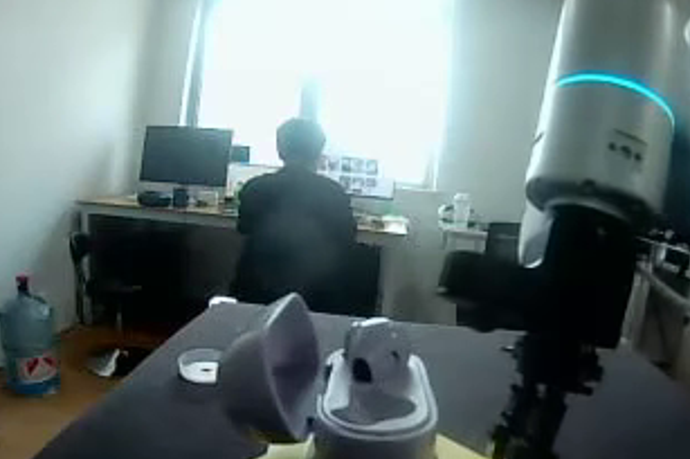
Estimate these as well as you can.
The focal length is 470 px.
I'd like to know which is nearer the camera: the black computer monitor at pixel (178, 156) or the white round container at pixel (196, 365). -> The white round container.
